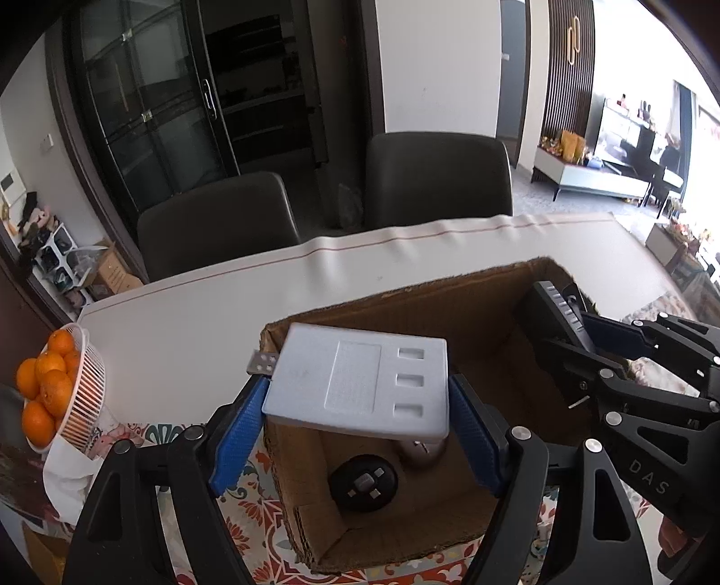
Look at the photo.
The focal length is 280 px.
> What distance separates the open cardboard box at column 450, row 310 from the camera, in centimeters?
20.1 centimeters.
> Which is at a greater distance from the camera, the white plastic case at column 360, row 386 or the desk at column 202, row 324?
The desk.
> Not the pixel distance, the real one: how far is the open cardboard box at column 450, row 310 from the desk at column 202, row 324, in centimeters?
35.5 centimeters.
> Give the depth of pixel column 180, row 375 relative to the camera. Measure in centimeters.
32.2 centimeters.
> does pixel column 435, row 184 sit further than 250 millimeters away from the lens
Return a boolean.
True
